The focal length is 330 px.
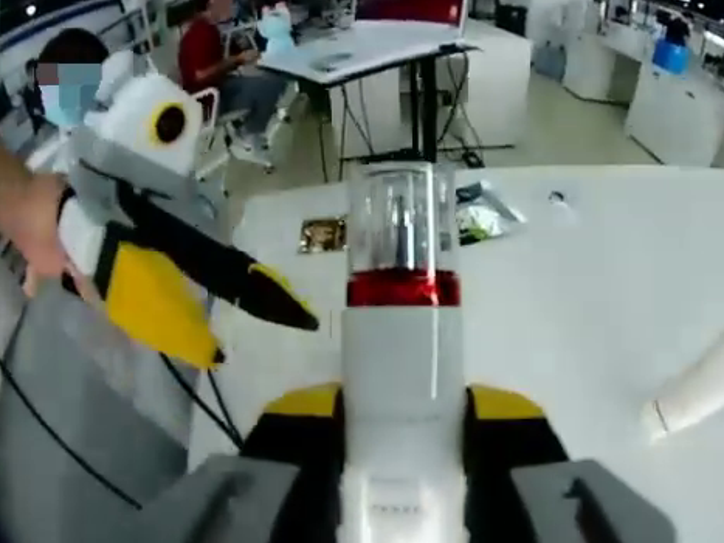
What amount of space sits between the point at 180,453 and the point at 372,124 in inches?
72.51

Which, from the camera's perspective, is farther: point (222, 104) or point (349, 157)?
point (349, 157)

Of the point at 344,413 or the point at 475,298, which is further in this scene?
the point at 475,298

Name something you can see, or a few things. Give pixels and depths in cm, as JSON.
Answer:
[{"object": "white pump bottle", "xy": [405, 345], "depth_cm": 9.0}]

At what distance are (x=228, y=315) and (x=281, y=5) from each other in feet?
1.817

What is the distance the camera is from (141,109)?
0.126 meters

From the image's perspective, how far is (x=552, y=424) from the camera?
0.218 metres

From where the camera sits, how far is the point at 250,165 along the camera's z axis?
215.0 centimetres

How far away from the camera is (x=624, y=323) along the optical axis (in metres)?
0.259

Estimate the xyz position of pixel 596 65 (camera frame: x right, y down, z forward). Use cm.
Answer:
(239.1, -212.5, 222.0)

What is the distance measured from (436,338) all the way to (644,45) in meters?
3.417

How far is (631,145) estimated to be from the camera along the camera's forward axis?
190.8 cm

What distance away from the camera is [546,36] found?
2.824 meters

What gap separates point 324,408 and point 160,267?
2.77 inches

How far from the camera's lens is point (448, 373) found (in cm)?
9.0

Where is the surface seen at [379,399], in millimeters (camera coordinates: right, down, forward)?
(4, 37, 88)

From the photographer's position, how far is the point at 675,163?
153.7 cm

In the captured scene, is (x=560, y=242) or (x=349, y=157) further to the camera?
(x=349, y=157)
